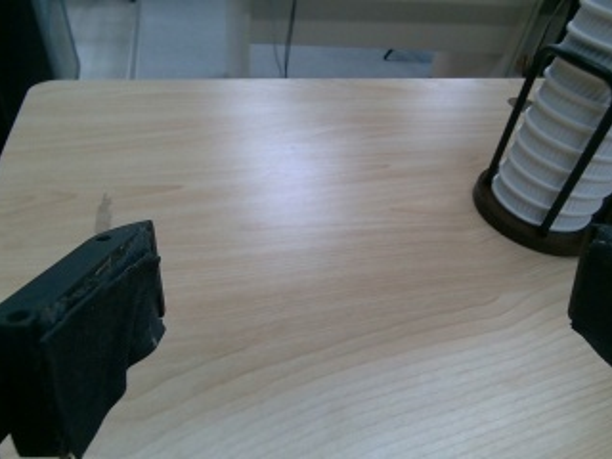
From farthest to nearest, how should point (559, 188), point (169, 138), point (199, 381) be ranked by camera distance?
point (169, 138)
point (559, 188)
point (199, 381)

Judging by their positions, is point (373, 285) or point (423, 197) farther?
point (423, 197)

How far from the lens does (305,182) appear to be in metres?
0.336

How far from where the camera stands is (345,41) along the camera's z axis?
1.573 meters

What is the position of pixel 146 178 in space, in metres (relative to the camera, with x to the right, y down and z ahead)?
(-0.120, -0.038, 0.319)

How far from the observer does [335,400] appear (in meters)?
0.203

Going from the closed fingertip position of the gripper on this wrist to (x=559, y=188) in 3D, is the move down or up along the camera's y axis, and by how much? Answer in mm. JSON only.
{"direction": "up", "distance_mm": 31}

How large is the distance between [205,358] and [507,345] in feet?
0.557

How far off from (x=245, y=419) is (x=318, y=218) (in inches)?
5.96

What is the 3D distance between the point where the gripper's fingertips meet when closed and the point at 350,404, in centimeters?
12.3

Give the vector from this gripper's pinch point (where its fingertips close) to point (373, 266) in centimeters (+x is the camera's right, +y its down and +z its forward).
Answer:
(3.0, 2.3, 16.2)

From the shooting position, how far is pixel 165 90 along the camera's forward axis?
1.408 feet

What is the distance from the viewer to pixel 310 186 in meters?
0.332

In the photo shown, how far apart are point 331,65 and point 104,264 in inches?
95.94

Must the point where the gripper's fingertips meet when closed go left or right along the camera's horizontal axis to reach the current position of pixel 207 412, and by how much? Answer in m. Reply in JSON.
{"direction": "left", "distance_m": 0.060}

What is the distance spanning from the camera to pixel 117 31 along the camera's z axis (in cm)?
235.3

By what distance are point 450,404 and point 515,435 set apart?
0.033 meters

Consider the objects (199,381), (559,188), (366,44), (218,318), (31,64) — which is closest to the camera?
(199,381)

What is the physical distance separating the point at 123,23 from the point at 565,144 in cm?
275.3

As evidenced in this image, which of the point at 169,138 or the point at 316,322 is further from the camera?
the point at 169,138

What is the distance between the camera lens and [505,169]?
0.315m

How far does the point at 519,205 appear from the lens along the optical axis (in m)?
0.306

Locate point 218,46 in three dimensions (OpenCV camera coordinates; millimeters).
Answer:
(-486, -1024, 2345)

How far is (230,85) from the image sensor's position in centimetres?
45.7

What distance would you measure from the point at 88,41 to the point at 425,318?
251.9 centimetres

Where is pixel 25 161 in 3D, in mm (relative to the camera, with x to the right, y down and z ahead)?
(-211, -51, 320)
